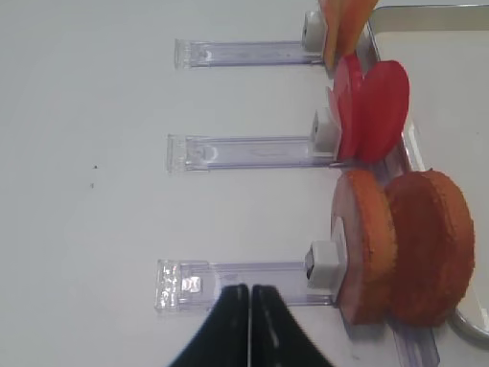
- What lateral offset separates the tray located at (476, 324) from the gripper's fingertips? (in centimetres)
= 16.0 to the right
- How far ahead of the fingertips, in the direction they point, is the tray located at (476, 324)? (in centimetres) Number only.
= 16.9
